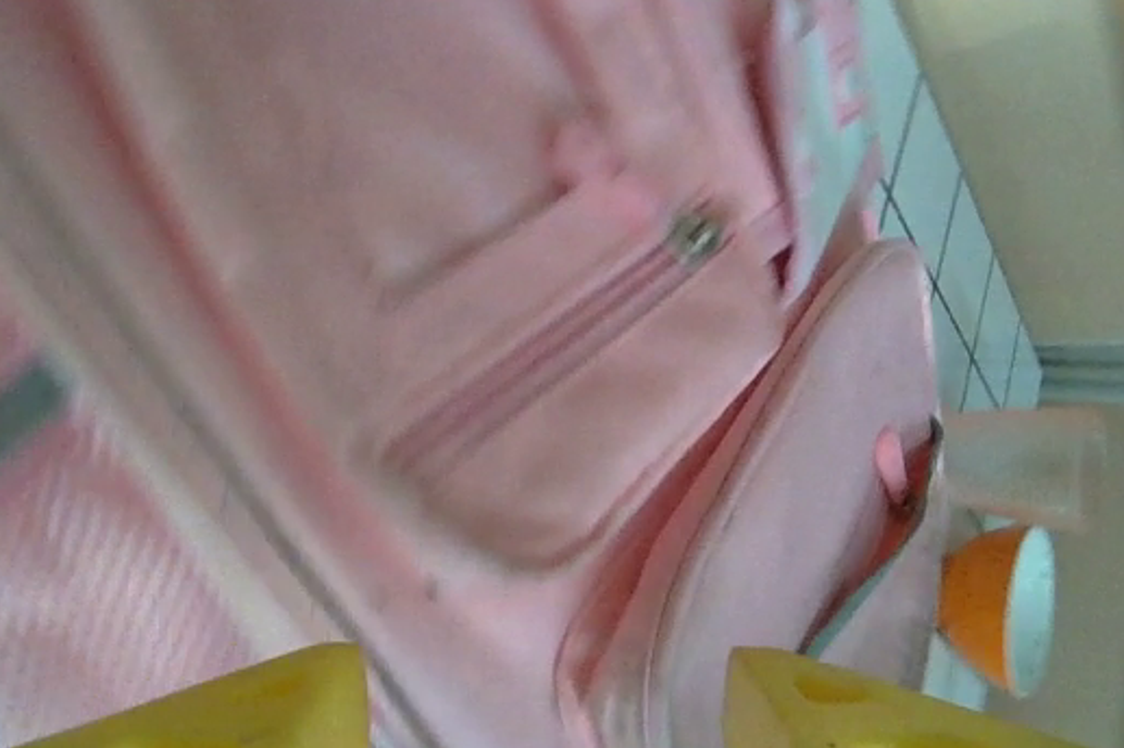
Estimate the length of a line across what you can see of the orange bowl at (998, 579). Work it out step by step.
True size ≈ 10.0 cm
Edges: (996, 531), (996, 683)
Size in pixels = 683 − 531 = 152 px
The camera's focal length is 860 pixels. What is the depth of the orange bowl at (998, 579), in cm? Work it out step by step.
Depth = focal length × true size ÷ size in pixels = 860 × 10.0 ÷ 152 = 56.6 cm
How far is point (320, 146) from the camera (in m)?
0.142
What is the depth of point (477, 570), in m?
0.155
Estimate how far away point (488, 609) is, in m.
0.167
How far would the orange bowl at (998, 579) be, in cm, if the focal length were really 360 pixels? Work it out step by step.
Depth = focal length × true size ÷ size in pixels = 360 × 10.0 ÷ 152 = 23.7 cm
